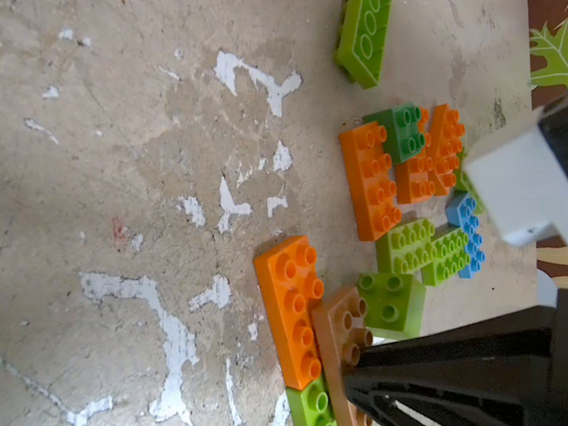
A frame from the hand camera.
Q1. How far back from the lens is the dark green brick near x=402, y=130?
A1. 0.271 m from the camera.

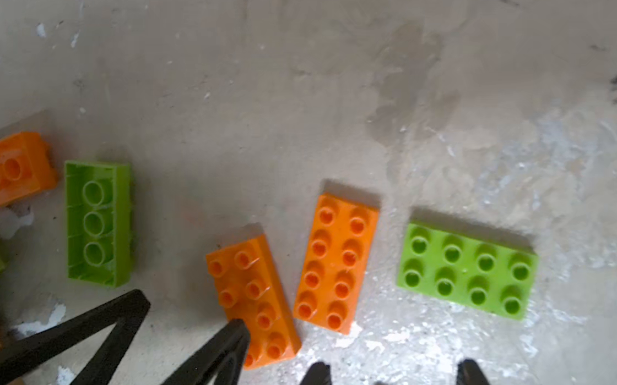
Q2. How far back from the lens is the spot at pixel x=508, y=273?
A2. 0.163 m from the camera.

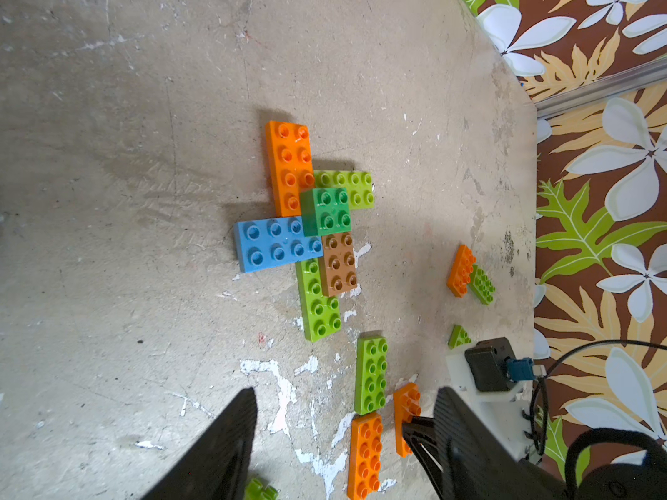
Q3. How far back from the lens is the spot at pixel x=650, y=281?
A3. 0.504 m from the camera.

